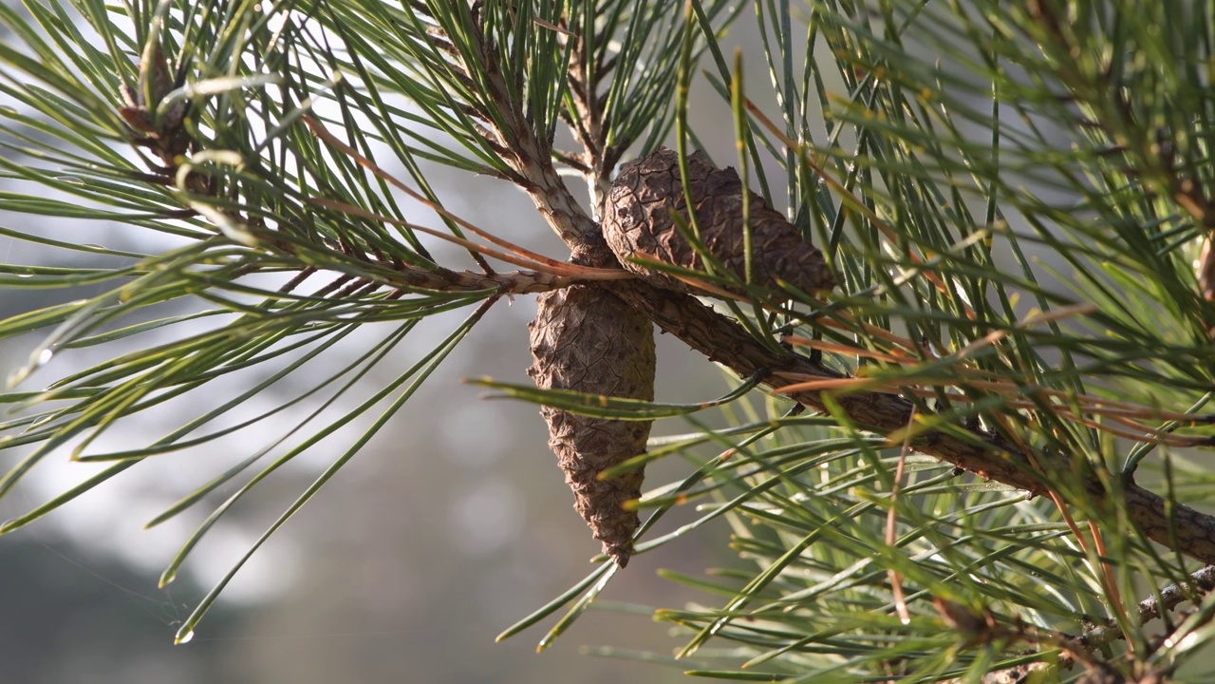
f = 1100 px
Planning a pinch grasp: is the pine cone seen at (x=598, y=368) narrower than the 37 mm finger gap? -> Yes
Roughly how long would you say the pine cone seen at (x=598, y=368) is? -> 53 mm
